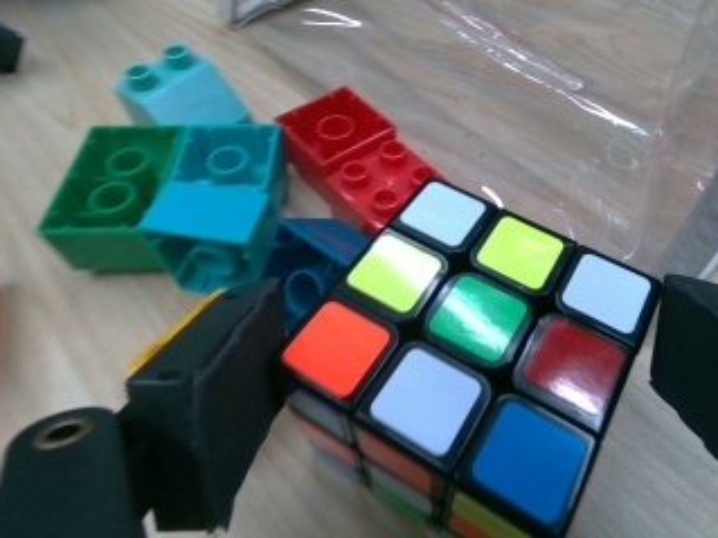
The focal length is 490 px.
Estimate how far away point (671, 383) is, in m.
0.088
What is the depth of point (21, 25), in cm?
24.6
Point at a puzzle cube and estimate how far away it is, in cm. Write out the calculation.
Location: (464, 345)
Endpoints: (349, 312), (604, 431)
Apparent size = sqrt((604 - 349)**2 + (431 - 312)**2) = 281 px
Physical size ~ 4.3 cm
Depth = focal length * physical size / apparent size = 490 * 4.3 / 281 = 7.5 cm
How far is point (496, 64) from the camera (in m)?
0.236
